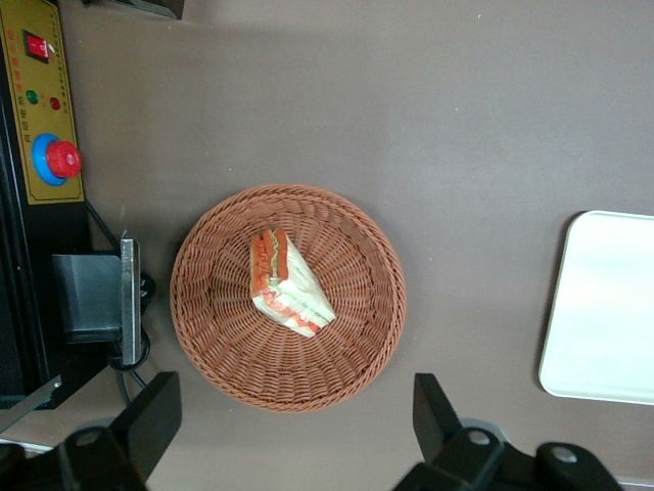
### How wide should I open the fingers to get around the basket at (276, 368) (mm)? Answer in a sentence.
The width of the basket at (276, 368) is 289 mm.

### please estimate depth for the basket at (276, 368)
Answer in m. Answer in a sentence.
From the viewpoint of this photo, the basket at (276, 368) is 0.547 m away.

